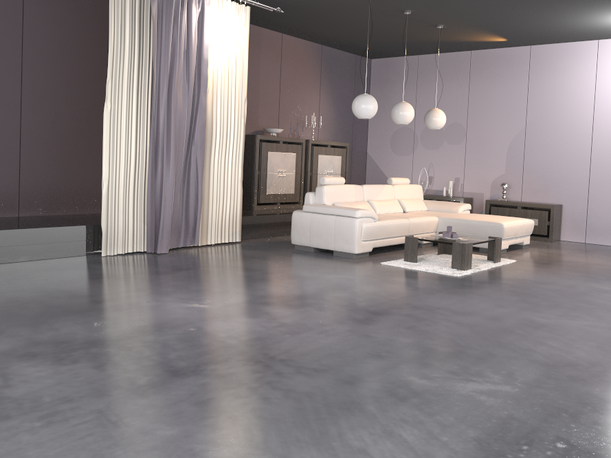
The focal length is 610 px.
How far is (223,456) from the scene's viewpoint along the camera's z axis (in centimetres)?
214

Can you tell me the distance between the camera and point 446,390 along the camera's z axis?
2.82 m

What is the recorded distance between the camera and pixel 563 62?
9.00 meters

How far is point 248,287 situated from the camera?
4.91 meters

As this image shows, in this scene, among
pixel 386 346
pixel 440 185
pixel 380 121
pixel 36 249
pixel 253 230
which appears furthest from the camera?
pixel 380 121

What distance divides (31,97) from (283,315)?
4.18 m

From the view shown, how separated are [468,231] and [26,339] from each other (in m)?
5.57

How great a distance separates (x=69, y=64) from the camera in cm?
677

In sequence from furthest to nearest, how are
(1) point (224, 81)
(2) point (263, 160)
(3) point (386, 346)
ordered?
(2) point (263, 160)
(1) point (224, 81)
(3) point (386, 346)

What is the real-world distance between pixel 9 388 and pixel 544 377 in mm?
2473

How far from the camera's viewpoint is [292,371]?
301cm

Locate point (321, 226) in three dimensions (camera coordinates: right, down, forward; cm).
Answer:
(18, -3, 678)

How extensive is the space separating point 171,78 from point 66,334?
11.5ft

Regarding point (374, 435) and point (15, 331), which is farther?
point (15, 331)

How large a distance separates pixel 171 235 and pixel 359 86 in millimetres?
5728

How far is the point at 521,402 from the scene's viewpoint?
2.71 metres

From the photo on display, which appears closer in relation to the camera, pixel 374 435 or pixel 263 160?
pixel 374 435

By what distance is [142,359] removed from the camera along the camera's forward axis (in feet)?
10.2

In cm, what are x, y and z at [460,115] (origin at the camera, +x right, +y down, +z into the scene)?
(262, -191, 1014)

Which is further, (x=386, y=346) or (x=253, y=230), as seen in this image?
(x=253, y=230)

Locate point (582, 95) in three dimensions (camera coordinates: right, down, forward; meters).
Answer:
(4.13, -1.98, 8.87)

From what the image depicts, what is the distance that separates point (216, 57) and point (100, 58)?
138cm

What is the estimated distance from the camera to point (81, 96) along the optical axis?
6.92m
